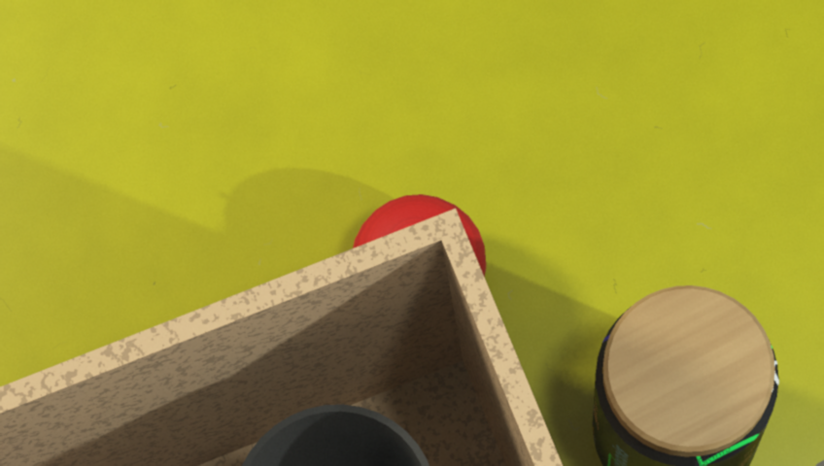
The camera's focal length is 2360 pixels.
* **deeper object, the spot at (694, 177) vs the spot at (333, 439):** the spot at (694, 177)
* **the jar at (683, 382) camera depth:** 40.1 in
* **range to the spot at (371, 231):** 44.7 in
* **closest between the spot at (50, 447) and the spot at (338, 236):** the spot at (50, 447)
